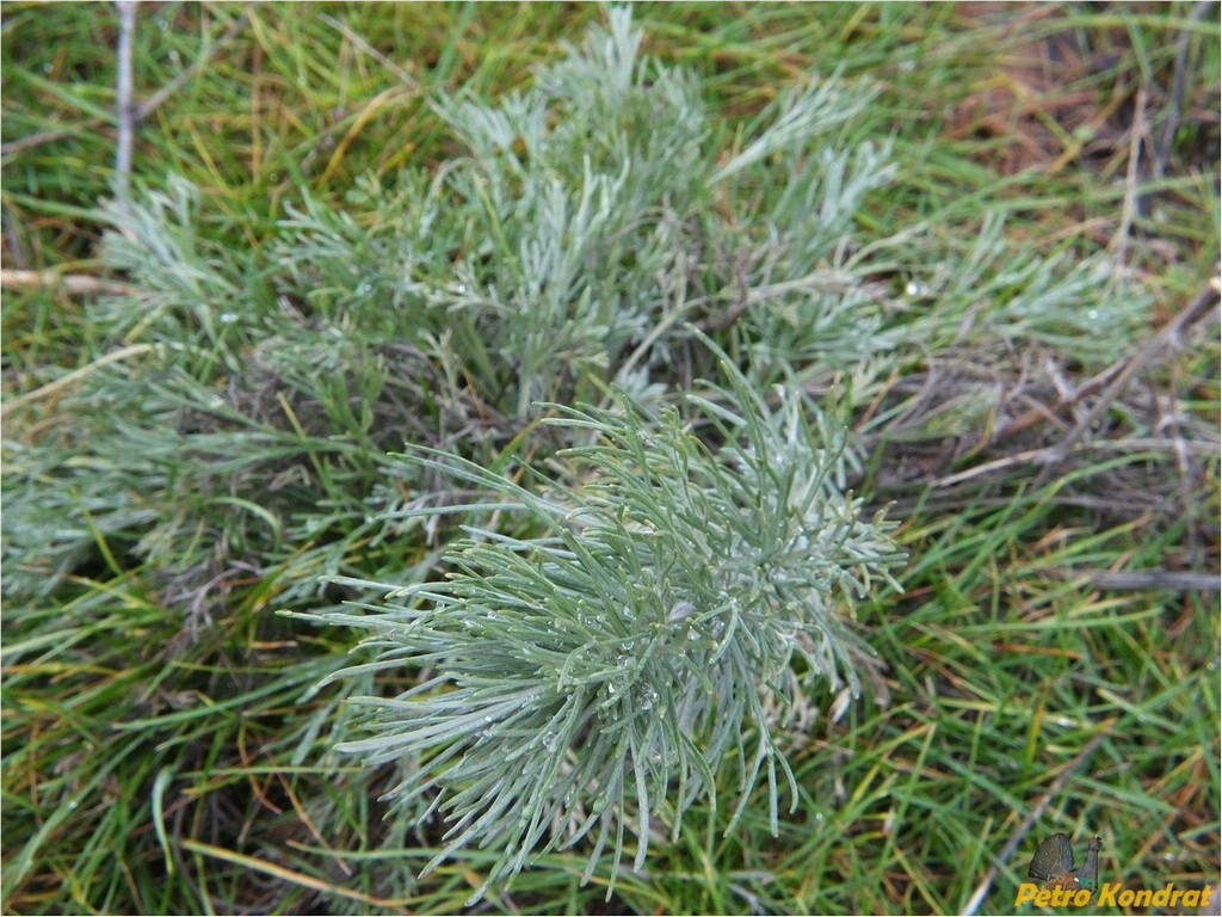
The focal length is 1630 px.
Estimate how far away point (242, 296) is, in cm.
46.9
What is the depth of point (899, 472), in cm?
47.2
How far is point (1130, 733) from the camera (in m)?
0.460
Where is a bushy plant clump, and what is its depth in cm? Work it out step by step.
Location: (625, 626)
Opposite edges: (401, 802), (841, 460)
Apparent size = sqrt((841 - 401)^2 + (802 - 460)^2) = 557 px
Actual size: about 12.0 cm
Distance = focal length * actual size / apparent size = 1630 * 12.0 / 557 = 35.1 cm
